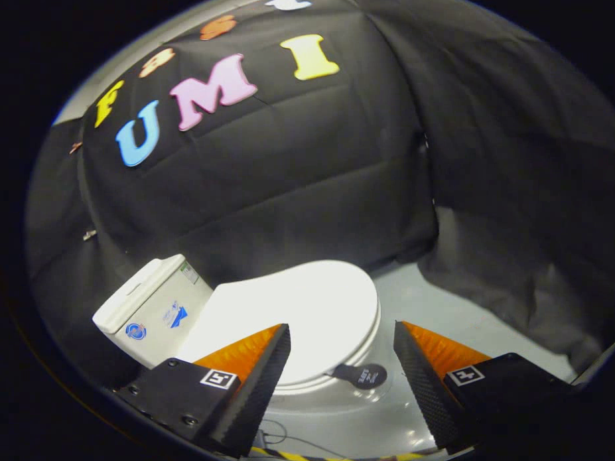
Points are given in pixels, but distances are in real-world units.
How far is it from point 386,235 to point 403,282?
285 millimetres

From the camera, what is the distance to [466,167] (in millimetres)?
581

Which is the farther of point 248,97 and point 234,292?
point 248,97

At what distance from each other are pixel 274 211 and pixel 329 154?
14.15 inches

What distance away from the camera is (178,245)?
1.028m

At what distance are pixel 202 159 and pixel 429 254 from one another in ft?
4.201

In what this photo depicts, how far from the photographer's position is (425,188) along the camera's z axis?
0.872m

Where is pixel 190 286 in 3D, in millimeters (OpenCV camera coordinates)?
(-366, 191, 557)

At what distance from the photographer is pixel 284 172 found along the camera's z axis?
84.5cm

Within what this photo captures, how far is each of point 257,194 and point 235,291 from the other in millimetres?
491

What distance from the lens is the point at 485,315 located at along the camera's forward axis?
1.726 ft

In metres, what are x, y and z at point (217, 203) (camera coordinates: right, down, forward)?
(-0.418, -0.140, 0.913)

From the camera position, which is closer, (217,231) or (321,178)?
(321,178)

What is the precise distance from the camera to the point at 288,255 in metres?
1.032

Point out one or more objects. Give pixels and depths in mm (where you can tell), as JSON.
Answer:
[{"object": "white tank", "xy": [153, 307]}, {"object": "pale floor", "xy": [430, 307], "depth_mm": 720}, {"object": "toilet lid", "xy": [304, 314]}]

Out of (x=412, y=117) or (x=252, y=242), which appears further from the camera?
(x=252, y=242)

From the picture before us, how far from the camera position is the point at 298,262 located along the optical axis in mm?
1052

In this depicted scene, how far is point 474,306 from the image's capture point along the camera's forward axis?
23.44 inches
